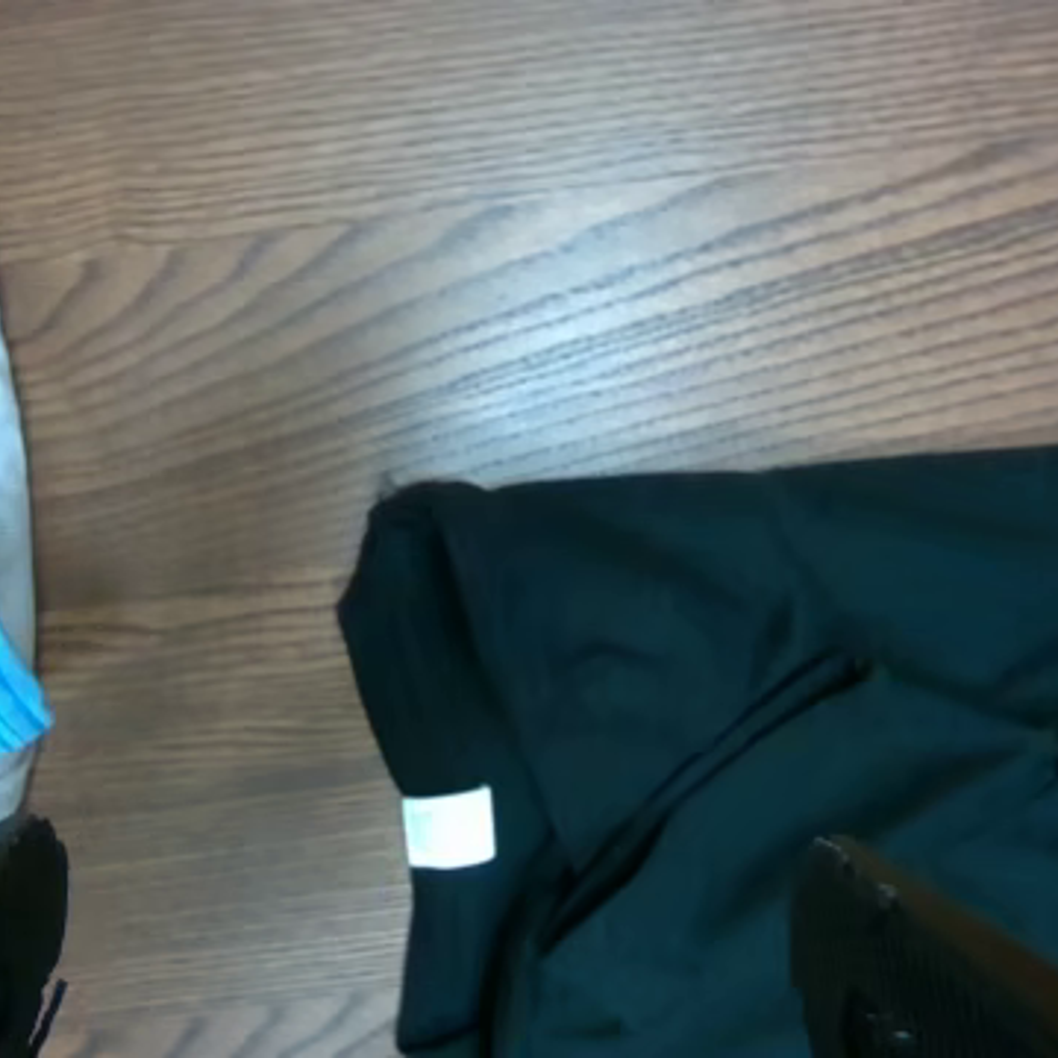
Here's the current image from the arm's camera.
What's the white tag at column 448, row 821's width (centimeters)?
3.1 cm
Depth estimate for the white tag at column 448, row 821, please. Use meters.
0.341 m
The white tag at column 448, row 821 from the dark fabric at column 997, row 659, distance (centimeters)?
20.6 cm
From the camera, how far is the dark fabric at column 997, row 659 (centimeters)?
34.2 cm
